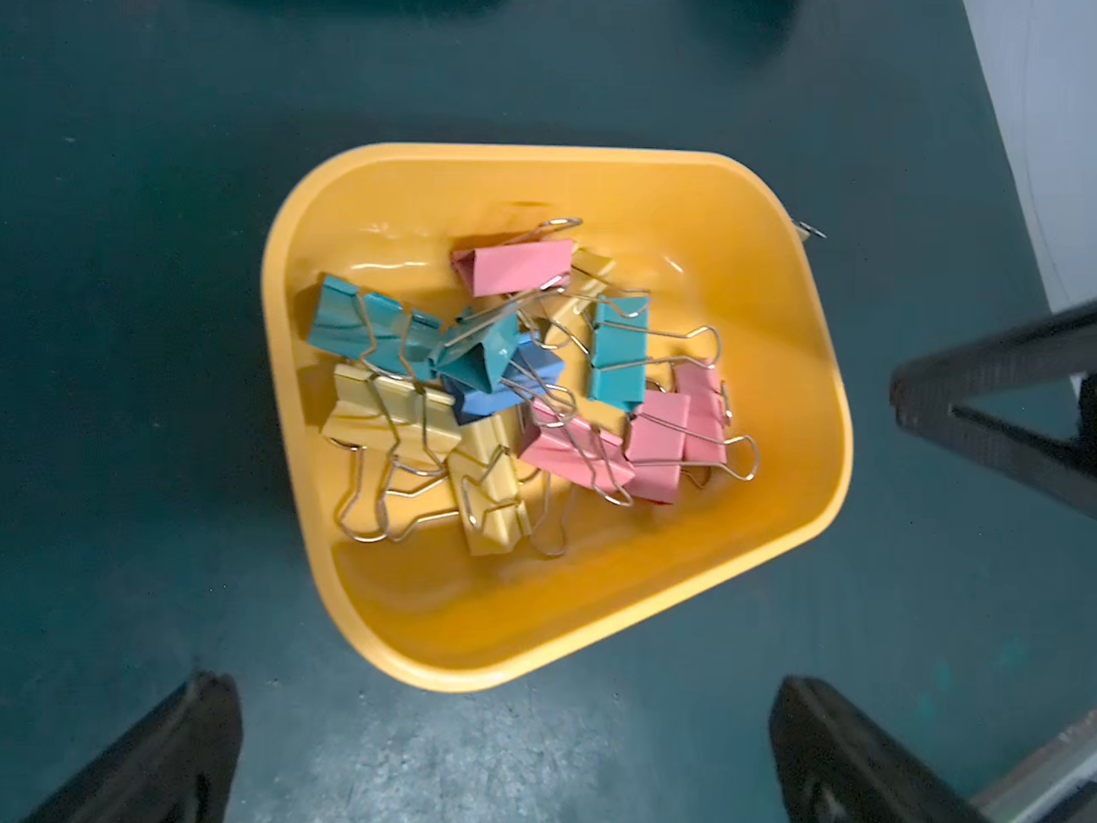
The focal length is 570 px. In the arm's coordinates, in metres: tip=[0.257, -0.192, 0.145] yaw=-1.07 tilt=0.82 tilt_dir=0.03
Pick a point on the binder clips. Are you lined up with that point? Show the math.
Binder clips: at (493, 389)
Going straight down, the gripper lands at: (396, 644)
Gap right in the picture ≈ 0.042 m
Gap up in the picture ≈ 0.079 m
Picture right, in the arm's axes = (cos(yaw), sin(yaw)) = (cos(-1.07), sin(-1.07)) = (0.480, -0.877)
Picture up, in the arm's axes = (-sin(yaw), cos(yaw)) = (0.877, 0.480)
Move = gap right * picture right + gap up * picture up = 0.042 * (0.480, -0.877) + 0.079 * (0.877, 0.480) = (0.089, 0.001) m
Goal = tip + move = (0.257, -0.192) + (0.089, 0.001) = (0.346, -0.191) m
Distance to move = sqrt(0.089^2 + 0.001^2) = 0.089 m
Lined up (within 0.02 m)? 0.089 >= 0.02, so no
